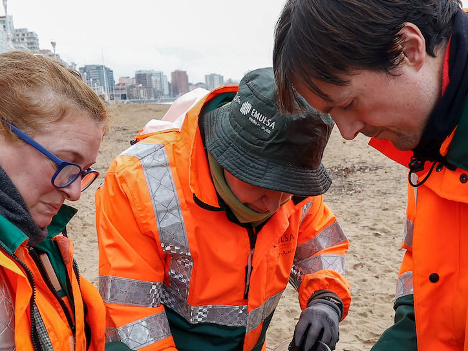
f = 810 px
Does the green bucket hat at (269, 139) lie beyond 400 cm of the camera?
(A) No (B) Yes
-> A
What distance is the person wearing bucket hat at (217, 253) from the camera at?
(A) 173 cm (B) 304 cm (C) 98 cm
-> A
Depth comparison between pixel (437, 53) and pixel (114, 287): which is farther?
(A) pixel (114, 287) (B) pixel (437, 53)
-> A
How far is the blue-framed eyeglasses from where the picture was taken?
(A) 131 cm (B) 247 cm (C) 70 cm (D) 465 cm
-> A
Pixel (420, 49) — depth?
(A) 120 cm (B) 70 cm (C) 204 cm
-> A
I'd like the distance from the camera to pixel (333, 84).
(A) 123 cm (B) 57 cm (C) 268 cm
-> A
